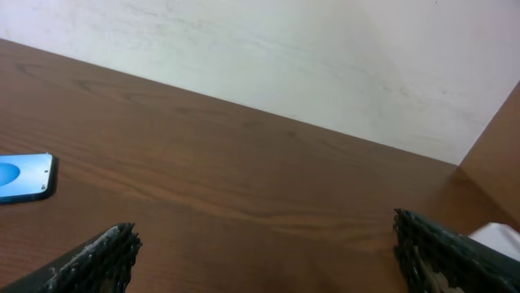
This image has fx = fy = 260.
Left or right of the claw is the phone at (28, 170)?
left
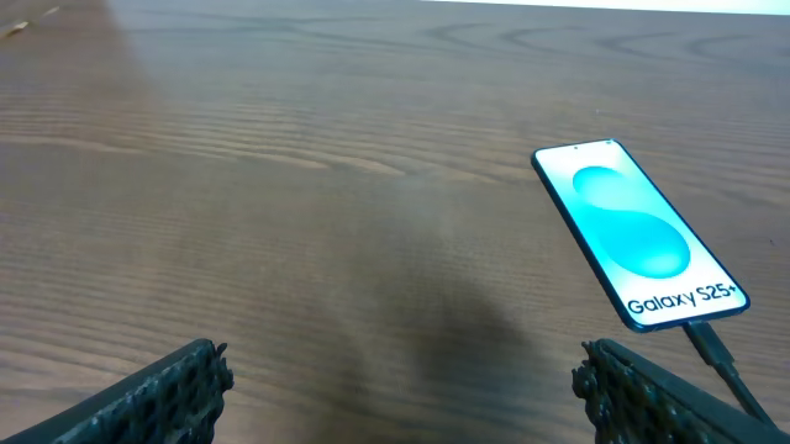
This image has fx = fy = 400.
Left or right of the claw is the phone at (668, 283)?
right
